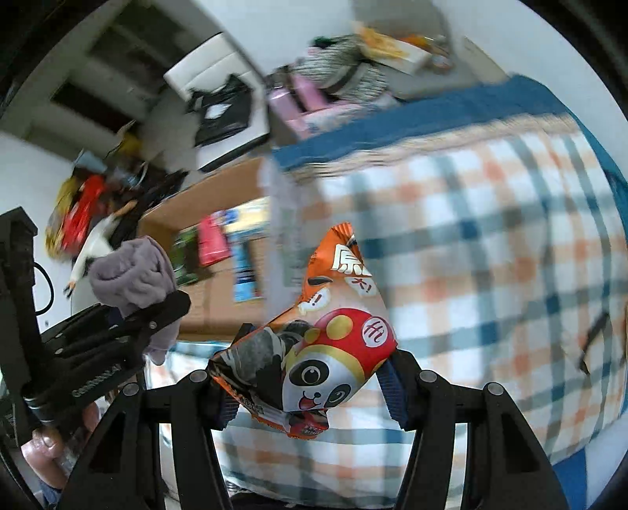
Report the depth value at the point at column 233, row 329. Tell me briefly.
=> I'd say 15.7 inches.
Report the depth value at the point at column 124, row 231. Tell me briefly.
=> I'd say 55.0 inches.
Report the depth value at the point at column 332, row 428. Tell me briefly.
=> I'd say 11.9 inches.
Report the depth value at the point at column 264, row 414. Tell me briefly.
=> I'd say 3.0 inches.
